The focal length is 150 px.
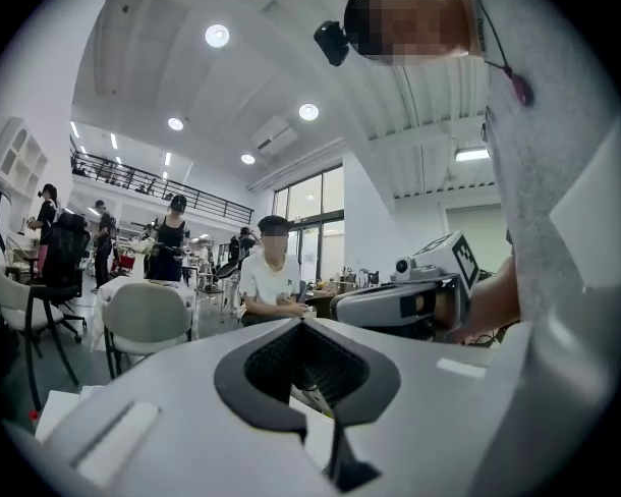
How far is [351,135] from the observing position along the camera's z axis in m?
1.43

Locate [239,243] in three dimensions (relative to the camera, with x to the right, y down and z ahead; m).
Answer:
(-1.227, -0.076, 2.511)

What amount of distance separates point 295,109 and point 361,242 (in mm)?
4114

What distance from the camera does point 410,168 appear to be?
6.899 ft

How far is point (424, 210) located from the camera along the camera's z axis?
284.7 cm

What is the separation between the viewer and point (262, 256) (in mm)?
972

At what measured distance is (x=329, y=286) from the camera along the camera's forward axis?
11.874 feet

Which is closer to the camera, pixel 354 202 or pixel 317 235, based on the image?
pixel 354 202

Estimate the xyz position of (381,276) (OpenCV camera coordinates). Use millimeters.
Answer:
(1571, 625, 3238)

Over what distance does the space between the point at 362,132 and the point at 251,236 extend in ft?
8.05

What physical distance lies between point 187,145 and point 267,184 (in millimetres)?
3602

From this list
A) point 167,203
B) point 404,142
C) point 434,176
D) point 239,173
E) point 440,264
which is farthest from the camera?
point 239,173

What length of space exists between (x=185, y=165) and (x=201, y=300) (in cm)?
554.6

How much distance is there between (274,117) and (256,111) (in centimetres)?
63.3

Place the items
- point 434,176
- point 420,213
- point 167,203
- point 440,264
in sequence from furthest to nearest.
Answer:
1. point 167,203
2. point 420,213
3. point 434,176
4. point 440,264

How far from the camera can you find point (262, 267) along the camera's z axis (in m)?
0.95

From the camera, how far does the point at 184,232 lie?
4.428 feet

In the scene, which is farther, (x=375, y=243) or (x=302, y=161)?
(x=302, y=161)

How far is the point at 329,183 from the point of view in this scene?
4810 millimetres

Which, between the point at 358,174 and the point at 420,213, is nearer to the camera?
the point at 420,213

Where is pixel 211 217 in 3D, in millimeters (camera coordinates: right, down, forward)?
(-3731, -1163, 5087)

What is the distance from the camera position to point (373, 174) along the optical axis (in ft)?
6.81

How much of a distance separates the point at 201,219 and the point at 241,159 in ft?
8.85
